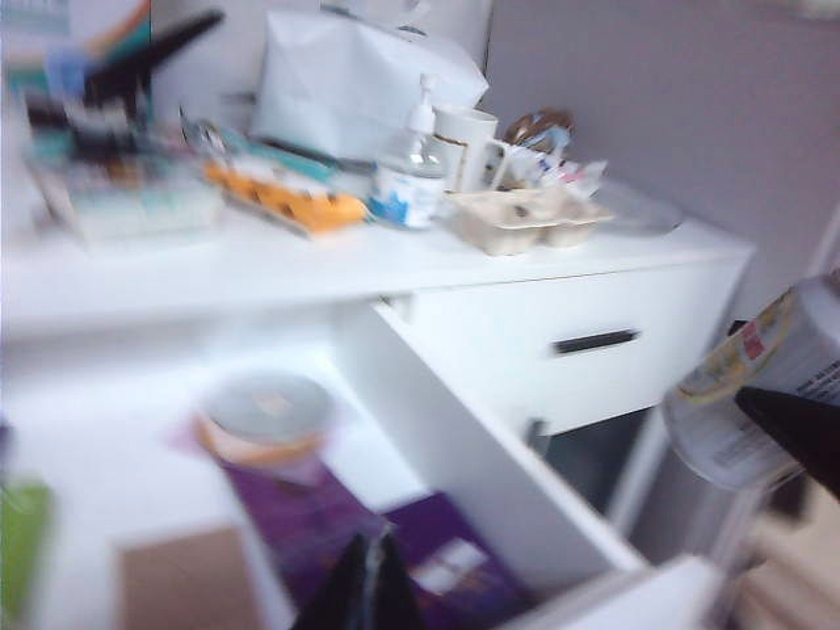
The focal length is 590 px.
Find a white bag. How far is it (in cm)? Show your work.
Pixel: (339, 91)
Endpoints: (352, 158), (383, 27)
Span in pixels = sqrt((383 - 352)**2 + (158 - 27)**2) = 135 px
Physical span ~ 16.5 cm
Depth = focal length * physical span / span in pixels = 590 * 16.5 / 135 = 72.1 cm
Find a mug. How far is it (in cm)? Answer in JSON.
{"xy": [465, 130], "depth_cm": 71.0}
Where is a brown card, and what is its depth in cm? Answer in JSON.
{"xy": [188, 583], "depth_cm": 38.0}
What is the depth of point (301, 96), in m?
0.76
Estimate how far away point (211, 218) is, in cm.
55.1
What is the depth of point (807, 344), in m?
0.26
